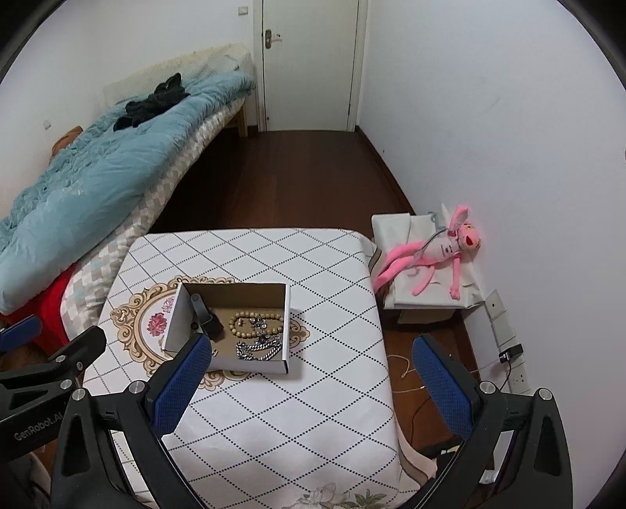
whether the point at (494,224) is farther from the viewer than the point at (300,390)
=> yep
Looking at this photo, what's the depth of the point at (360,256)?
=> 48.7 centimetres
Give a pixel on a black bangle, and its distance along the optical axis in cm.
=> no black bangle in this image
Find a pink plush toy. Give the pixel, then the depth in cm.
=> (434,251), 76.4 centimetres
Can you tell how far the shallow white cardboard box is from the camera?
=> 31.1 centimetres
Point to the diamond-patterned cloth, then give the depth in cm.
=> (321,392), 32.1 centimetres
